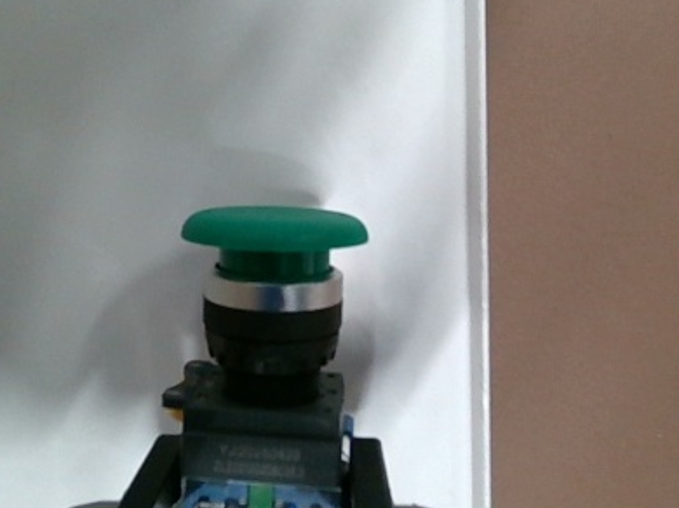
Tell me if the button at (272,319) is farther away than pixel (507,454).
No.
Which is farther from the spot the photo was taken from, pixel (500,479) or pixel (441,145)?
Pixel (500,479).
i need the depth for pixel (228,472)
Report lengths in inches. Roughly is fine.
5 in.
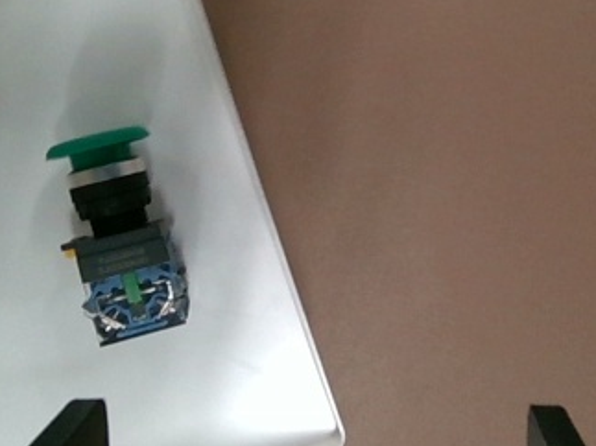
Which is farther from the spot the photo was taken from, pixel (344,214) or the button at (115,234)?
Pixel (344,214).
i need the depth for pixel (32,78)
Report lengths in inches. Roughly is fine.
12 in.
